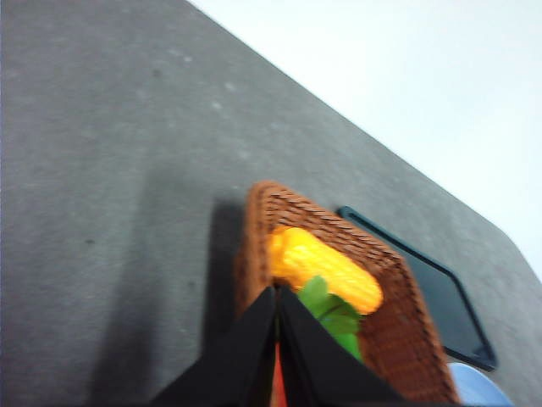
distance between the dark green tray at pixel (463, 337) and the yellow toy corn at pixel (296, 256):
35.4 cm
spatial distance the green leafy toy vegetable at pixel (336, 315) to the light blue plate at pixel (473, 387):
28.1 cm
